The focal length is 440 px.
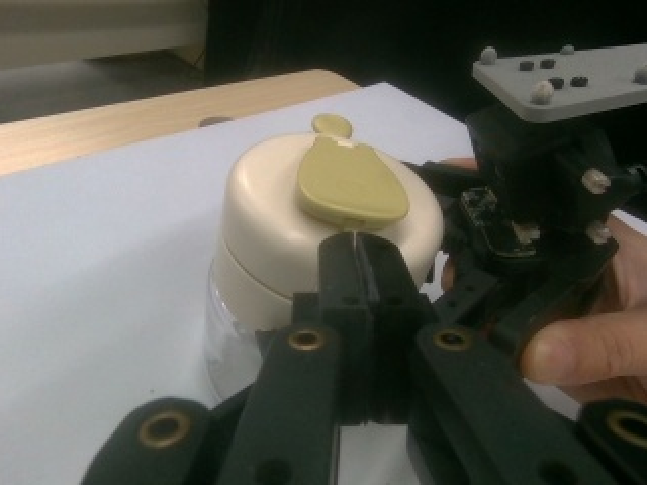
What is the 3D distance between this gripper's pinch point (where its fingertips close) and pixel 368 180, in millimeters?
30

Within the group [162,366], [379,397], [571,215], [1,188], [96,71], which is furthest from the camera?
[96,71]

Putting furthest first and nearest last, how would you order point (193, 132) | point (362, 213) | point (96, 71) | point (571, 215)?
1. point (96, 71)
2. point (193, 132)
3. point (571, 215)
4. point (362, 213)

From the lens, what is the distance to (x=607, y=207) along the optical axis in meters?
0.124

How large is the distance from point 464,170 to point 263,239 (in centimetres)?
11.4

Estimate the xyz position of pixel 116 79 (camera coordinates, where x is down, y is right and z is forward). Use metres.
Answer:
(-0.667, -0.850, 1.767)

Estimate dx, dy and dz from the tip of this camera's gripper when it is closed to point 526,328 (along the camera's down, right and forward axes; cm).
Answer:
(1.7, 5.2, 1.5)

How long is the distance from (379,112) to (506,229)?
0.371 m

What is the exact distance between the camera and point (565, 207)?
137 mm

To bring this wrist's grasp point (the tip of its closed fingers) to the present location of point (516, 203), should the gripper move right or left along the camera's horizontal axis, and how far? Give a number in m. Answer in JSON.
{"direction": "right", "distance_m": 0.056}

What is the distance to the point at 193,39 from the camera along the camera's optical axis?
64.88 inches

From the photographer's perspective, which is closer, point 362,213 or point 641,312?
point 362,213

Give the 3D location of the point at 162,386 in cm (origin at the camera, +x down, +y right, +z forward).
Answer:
(6.8, -7.6, 20.4)

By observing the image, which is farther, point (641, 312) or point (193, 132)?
point (193, 132)

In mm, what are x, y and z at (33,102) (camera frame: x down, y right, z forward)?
(-498, -1028, 1515)

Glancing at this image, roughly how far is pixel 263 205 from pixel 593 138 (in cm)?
10.0

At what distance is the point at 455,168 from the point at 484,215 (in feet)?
0.137

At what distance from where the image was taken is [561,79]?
0.433 ft

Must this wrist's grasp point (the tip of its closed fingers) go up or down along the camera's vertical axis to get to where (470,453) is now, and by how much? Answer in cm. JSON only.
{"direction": "down", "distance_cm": 1.9}

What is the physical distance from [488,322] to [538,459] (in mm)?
106

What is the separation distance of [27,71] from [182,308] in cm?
189.7

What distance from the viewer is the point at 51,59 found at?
4.276 feet

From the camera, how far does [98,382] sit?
0.197 m

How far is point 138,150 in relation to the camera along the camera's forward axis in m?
0.338

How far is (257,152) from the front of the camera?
0.150 metres

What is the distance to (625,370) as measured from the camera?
0.457 feet

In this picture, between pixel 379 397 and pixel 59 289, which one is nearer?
pixel 379 397
